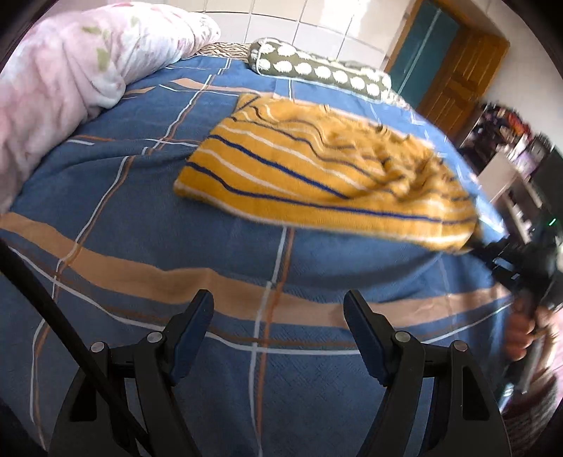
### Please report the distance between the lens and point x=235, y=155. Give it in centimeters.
19.0 centimeters.

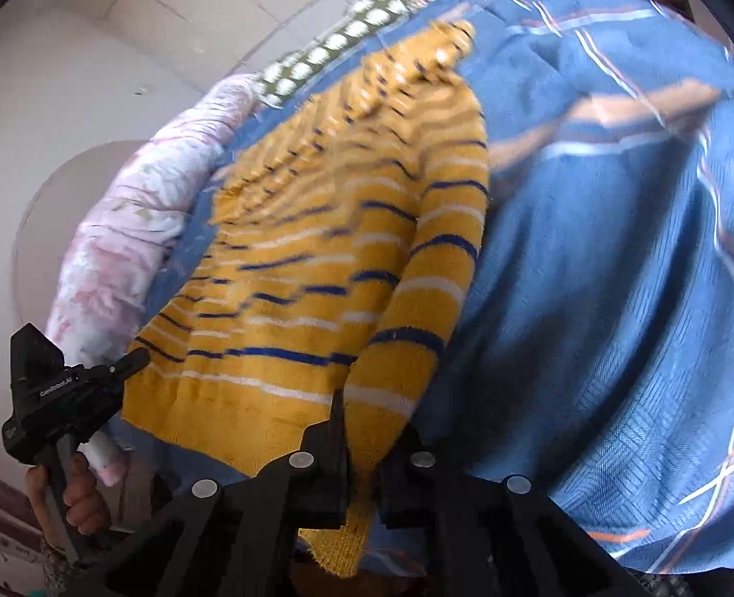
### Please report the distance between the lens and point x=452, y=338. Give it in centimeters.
13.4 centimeters.

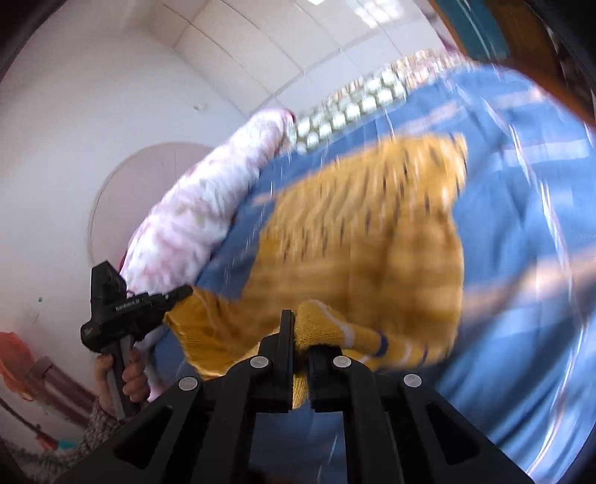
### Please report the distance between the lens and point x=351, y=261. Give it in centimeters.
28.0 centimeters.

